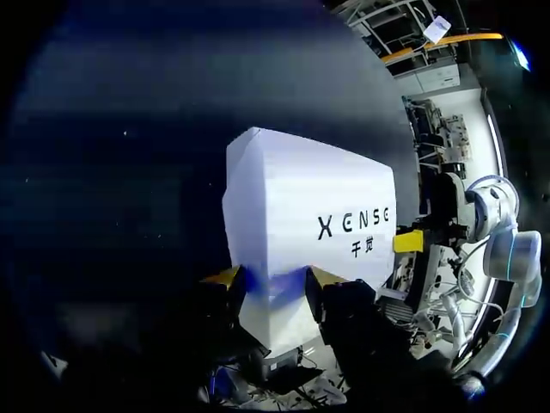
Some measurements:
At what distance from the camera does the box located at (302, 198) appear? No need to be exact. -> 11 cm
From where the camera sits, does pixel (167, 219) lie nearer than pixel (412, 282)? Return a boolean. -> true
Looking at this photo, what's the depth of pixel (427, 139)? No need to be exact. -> 121 cm
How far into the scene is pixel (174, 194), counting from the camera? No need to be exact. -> 10 cm
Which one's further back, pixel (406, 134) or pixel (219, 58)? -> pixel (406, 134)
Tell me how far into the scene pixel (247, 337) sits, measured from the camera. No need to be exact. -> 12 cm
